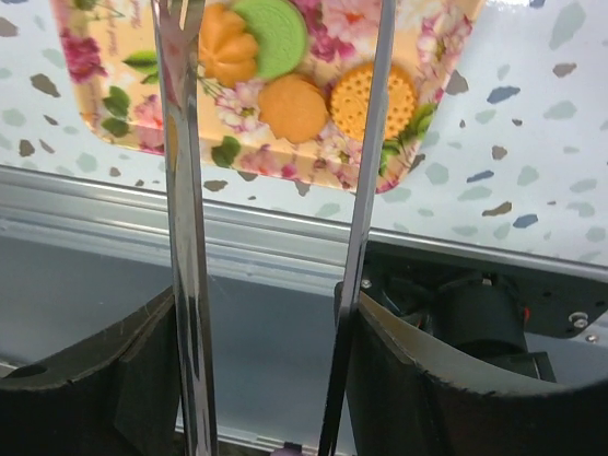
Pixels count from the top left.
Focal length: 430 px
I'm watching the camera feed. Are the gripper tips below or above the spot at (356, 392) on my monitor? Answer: Above.
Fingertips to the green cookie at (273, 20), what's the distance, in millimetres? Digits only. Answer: 146
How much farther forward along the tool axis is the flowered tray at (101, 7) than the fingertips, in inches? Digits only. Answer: 6.7
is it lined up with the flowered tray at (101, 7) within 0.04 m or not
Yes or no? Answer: No.
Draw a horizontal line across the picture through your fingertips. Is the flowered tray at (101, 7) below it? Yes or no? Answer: No.
